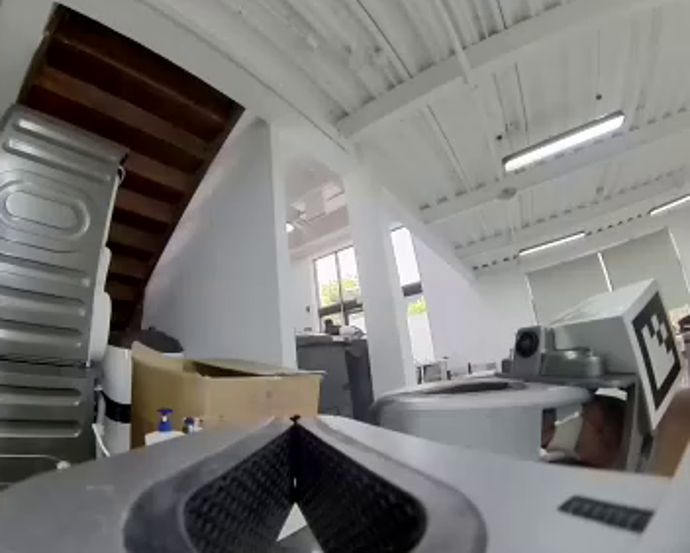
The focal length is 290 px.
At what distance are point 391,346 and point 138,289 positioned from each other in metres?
2.18

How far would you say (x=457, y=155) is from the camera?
2.86m

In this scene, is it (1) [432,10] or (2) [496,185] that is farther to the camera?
(2) [496,185]

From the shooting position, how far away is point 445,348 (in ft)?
21.08

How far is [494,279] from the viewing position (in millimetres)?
6413

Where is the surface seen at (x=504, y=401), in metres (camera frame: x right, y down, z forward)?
(0.074, 0.056, 0.127)

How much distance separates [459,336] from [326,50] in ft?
20.21

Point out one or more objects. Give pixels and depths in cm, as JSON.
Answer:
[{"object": "bottle", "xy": [163, 428], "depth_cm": 56.3}]

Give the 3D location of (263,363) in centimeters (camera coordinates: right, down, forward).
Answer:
(-39.0, 43.5, 138.5)

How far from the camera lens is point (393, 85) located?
1.98m

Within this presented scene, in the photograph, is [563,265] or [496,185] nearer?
[496,185]

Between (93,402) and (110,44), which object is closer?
(93,402)

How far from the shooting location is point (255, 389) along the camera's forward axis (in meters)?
0.87

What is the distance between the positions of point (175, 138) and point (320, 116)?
1.03m

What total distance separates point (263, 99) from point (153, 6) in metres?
0.82

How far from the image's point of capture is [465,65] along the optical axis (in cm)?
160.5

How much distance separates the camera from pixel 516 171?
323.5 cm

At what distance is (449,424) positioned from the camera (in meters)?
0.13
